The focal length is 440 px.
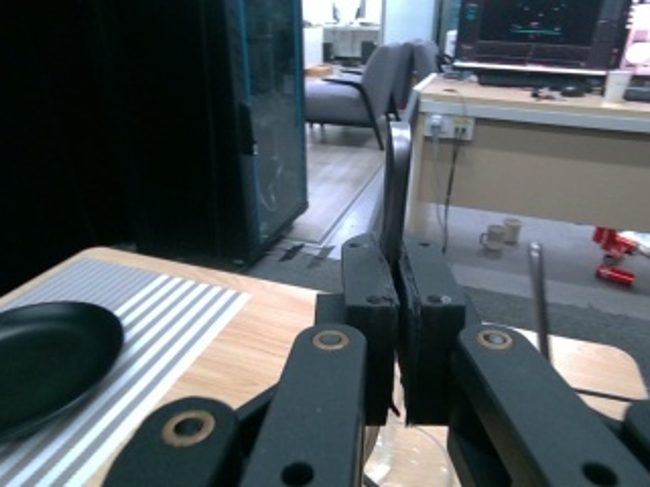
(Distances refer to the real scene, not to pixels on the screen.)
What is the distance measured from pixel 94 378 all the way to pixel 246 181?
125.8 cm

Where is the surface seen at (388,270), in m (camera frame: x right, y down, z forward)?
(0.013, 0.006, 0.089)

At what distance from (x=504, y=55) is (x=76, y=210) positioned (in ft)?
5.586

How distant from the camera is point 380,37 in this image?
4655 millimetres

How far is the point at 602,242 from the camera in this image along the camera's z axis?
2.077m

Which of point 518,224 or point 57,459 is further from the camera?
point 518,224

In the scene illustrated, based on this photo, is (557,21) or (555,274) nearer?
(557,21)

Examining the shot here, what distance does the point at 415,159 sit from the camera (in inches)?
64.54

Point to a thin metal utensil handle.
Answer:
(395,177)

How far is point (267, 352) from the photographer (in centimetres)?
51.7

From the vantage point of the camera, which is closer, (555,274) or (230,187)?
(230,187)

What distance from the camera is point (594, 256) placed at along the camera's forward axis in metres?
1.988

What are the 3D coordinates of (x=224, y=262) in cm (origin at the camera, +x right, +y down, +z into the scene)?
(-40.0, 7.8, 180.2)

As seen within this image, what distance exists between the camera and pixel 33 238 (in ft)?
4.552

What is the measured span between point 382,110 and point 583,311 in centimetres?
235.5

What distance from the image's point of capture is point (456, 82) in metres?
1.725

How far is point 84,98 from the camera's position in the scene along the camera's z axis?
4.824ft

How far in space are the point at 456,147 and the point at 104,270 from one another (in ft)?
4.120
